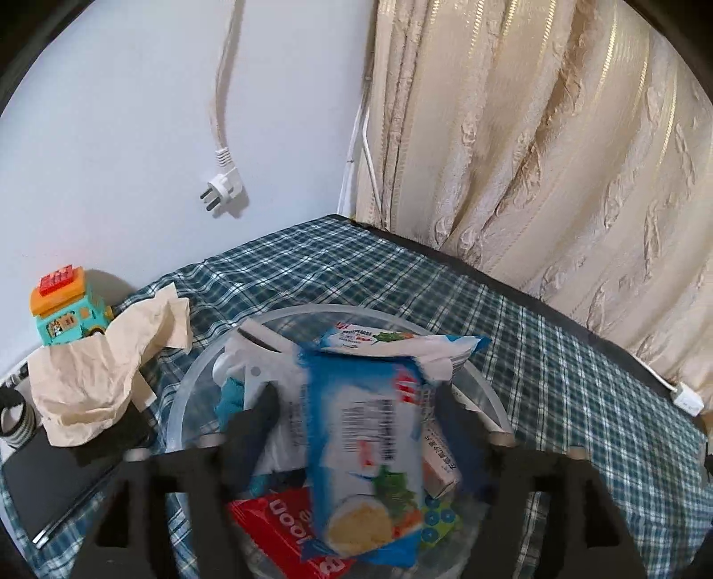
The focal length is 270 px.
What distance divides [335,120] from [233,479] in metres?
0.52

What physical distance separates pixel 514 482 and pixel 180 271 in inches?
14.22

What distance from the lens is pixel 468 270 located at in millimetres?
456

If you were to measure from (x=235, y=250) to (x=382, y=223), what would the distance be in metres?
0.28

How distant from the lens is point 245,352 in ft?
0.51

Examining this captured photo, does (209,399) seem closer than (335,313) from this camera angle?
Yes

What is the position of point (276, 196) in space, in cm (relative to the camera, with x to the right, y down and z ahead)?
(-12.7, -18.0, 38.7)

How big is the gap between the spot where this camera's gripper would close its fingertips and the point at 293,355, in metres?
0.05

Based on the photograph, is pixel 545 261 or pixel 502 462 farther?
pixel 545 261

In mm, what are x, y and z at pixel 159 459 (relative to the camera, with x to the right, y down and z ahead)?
(-62, 46, 60)

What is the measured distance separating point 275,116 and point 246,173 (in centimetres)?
9.3

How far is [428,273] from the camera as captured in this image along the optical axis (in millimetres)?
405

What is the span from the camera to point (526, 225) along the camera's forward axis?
0.38 metres

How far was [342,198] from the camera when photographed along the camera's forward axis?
0.53 meters

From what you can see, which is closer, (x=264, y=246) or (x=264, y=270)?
(x=264, y=270)

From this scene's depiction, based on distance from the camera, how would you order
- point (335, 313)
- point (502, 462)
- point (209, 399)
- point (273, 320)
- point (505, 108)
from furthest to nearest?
point (505, 108) > point (335, 313) > point (273, 320) > point (209, 399) > point (502, 462)

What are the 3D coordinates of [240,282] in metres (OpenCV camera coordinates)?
(-0.131, -0.034, 0.286)

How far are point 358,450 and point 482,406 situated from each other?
131mm

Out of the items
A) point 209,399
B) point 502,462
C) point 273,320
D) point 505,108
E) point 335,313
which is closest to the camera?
point 502,462

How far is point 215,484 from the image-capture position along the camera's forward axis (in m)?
0.06

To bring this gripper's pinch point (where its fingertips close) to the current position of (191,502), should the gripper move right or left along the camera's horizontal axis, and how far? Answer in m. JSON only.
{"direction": "left", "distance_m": 0.041}

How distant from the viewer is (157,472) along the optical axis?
54 millimetres

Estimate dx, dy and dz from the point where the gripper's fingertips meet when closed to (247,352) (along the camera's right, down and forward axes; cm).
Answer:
(-6.6, -1.0, 2.3)

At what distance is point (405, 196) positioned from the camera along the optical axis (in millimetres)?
440

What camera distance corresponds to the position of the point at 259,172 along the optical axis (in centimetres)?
33.5

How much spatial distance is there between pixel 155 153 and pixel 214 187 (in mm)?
87

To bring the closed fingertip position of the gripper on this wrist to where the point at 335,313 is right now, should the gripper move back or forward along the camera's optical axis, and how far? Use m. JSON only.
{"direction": "forward", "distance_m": 0.104}
